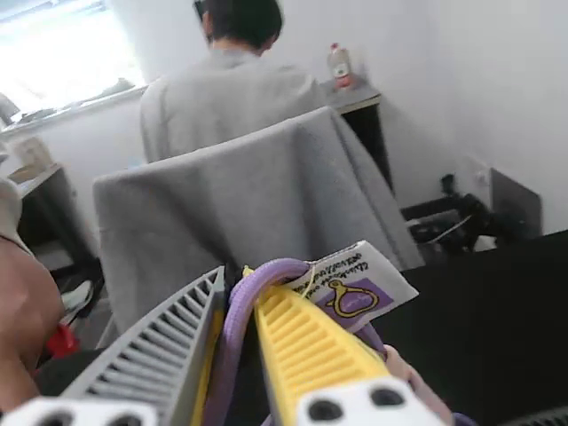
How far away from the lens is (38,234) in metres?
2.436

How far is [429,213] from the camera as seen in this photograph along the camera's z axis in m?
2.106

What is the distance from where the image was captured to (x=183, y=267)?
0.756m

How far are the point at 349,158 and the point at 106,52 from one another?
190.1 cm

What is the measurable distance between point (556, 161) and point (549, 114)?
148 millimetres

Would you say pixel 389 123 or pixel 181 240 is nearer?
pixel 181 240

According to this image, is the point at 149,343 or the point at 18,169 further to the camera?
the point at 18,169

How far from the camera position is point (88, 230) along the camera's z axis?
249.7 centimetres

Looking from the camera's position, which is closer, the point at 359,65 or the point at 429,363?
the point at 429,363

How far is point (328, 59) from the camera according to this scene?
1.969 meters

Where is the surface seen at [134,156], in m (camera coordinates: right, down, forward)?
(-0.807, -0.301, 2.346)

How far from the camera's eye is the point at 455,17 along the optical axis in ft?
4.914

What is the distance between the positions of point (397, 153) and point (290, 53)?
733 millimetres

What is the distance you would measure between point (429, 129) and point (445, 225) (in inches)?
18.64

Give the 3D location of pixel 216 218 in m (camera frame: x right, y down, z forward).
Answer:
(-0.102, 0.019, 0.732)

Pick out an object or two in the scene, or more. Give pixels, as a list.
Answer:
- white-and-purple paper tag (355, 287)

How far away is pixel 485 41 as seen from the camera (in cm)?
135.8

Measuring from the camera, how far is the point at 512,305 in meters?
0.524
